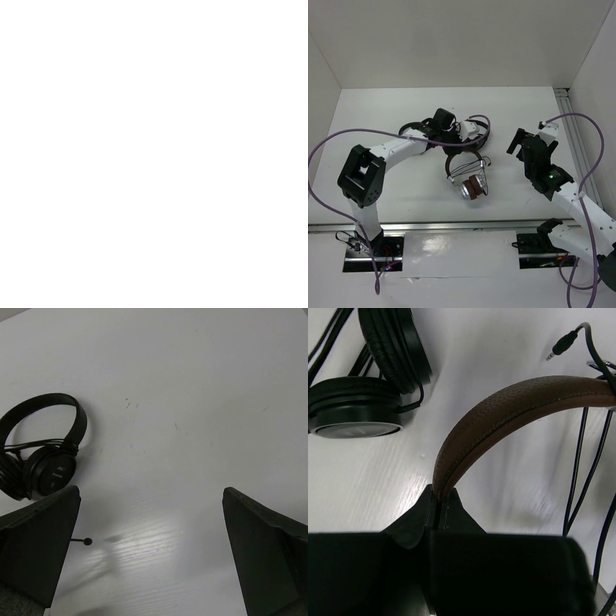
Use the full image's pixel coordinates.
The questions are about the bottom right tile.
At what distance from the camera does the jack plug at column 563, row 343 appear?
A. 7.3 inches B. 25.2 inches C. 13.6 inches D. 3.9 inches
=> A. 7.3 inches
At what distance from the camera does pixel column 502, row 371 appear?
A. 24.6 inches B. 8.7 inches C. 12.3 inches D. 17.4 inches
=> B. 8.7 inches
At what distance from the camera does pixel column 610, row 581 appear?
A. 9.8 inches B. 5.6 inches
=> A. 9.8 inches
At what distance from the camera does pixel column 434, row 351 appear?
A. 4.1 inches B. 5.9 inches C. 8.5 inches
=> C. 8.5 inches
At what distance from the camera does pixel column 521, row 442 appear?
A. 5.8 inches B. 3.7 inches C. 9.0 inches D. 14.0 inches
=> C. 9.0 inches
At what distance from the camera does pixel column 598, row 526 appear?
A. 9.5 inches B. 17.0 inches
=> A. 9.5 inches
